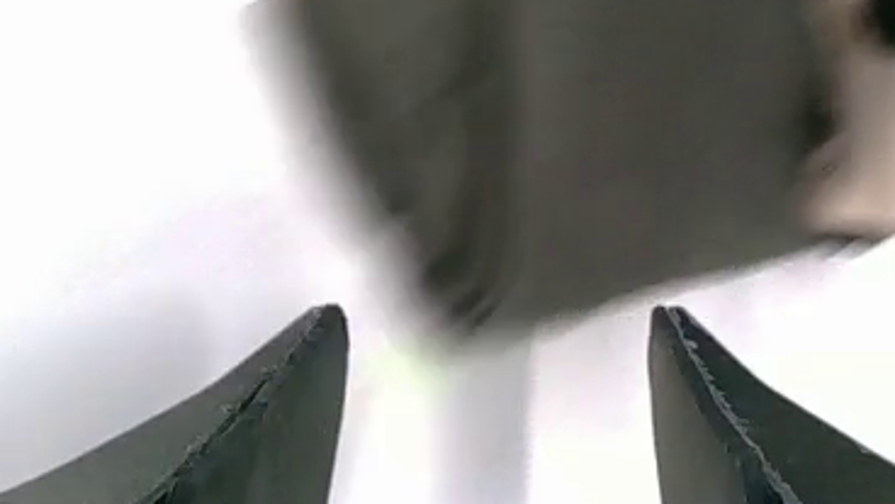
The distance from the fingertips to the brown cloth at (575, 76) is 8.2cm.
